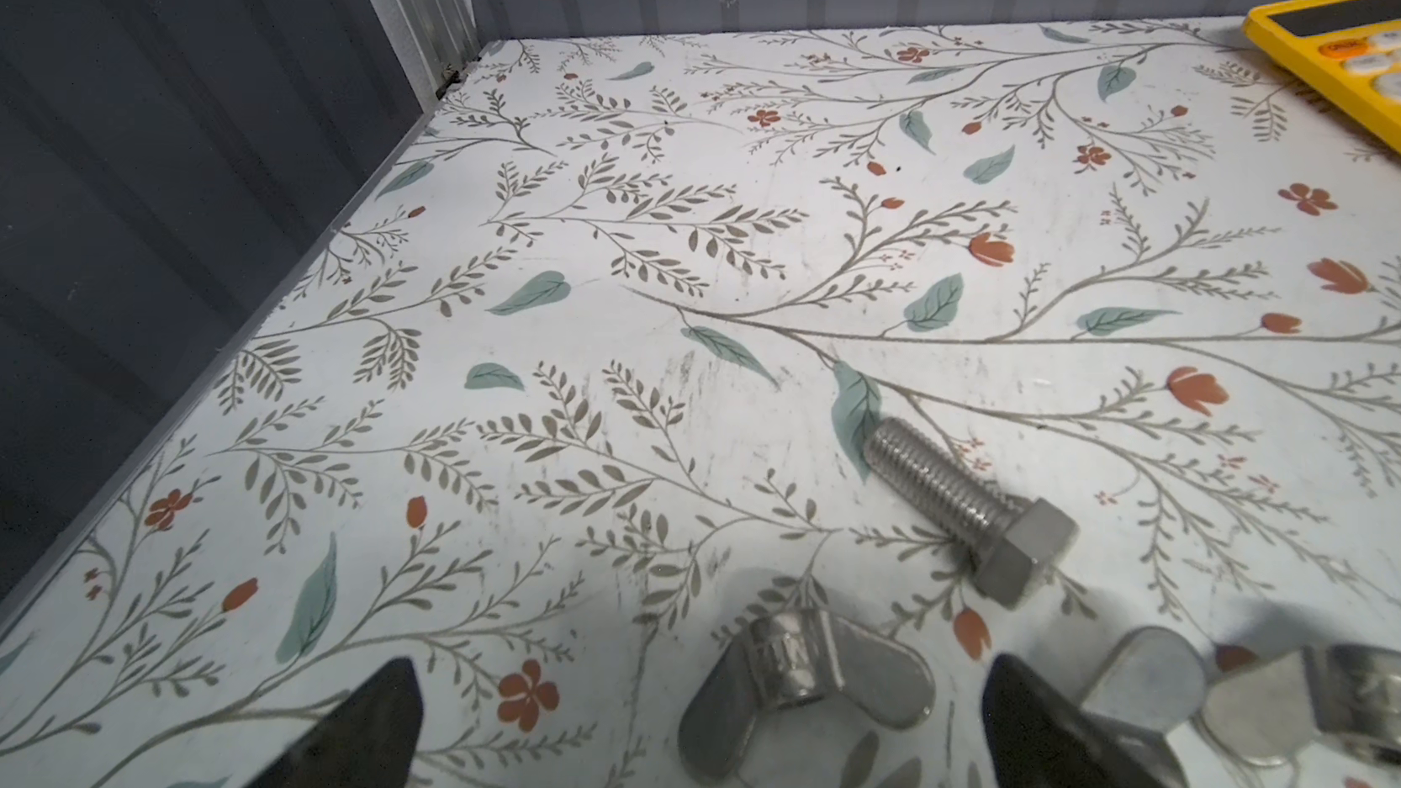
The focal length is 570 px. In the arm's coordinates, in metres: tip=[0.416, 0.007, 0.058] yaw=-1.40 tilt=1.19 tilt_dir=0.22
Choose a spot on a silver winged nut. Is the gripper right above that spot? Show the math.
Silver winged nut: pixel (803, 680)
Spot straight below the gripper: (717, 743)
Gap right in the picture ≈ 0.020 m
Gap up in the picture ≈ 0.009 m
Picture right, in the arm's axes = (cos(yaw), sin(yaw)) = (cos(-1.40), sin(-1.40)) = (0.170, -0.985)
Picture up, in the arm's axes = (-sin(yaw), cos(yaw)) = (0.985, 0.170)
Move = gap right × picture right + gap up × picture up = 0.020 × (0.170, -0.985) + 0.009 × (0.985, 0.170) = (0.012, -0.018) m
Target = tip + move = (0.416, 0.007) + (0.012, -0.018) = (0.428, -0.011) m
Distance to move = √(0.012² + (-0.018)²) = 0.022 m
Lined up (within 0.02 m)? 0.022 ≥ 0.02, so no
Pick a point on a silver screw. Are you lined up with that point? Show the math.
Silver screw: pixel (968, 511)
Spot straight below the gripper: (717, 743)
Gap right in the picture ≈ 0.065 m
Gap up in the picture ≈ 0.043 m
Picture right, in the arm's axes = (cos(yaw), sin(yaw)) = (cos(-1.40), sin(-1.40)) = (0.170, -0.985)
Picture up, in the arm's axes = (-sin(yaw), cos(yaw)) = (0.985, 0.170)
Move = gap right × picture right + gap up × picture up = 0.065 × (0.170, -0.985) + 0.043 × (0.985, 0.170) = (0.053, -0.057) m
Target = tip + move = (0.416, 0.007) + (0.053, -0.057) = (0.469, -0.050) m
Distance to move = √(0.053² + (-0.057)²) = 0.078 m
Lined up (within 0.02 m)? 0.078 ≥ 0.02, so no
